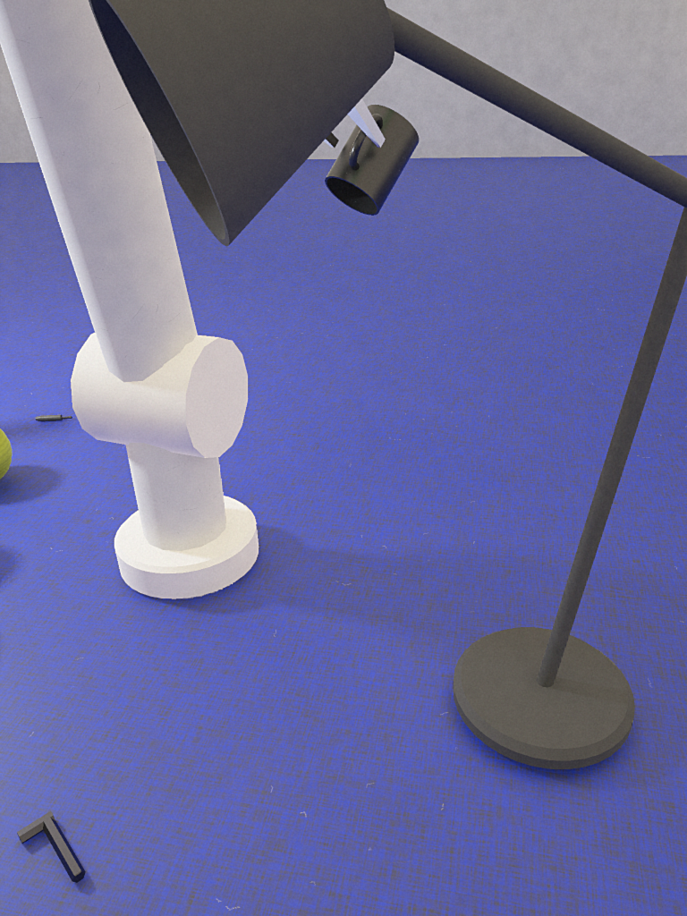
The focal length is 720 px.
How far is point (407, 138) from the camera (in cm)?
91.6
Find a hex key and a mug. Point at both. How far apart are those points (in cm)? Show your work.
Hex key: at (56, 843), depth: about 42.4 cm
Mug: at (372, 162), depth: about 90.2 cm
Gap across the image: about 62.9 cm
Depth gap = 90.2 - 42.4 = 47.8 cm
Straight-line distance = sqrt(gap across the image^2 + depth gap^2) = sqrt(62.9^2 + 47.8^2) = 79.0 cm
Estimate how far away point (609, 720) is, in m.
0.476
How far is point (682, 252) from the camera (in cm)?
38.1
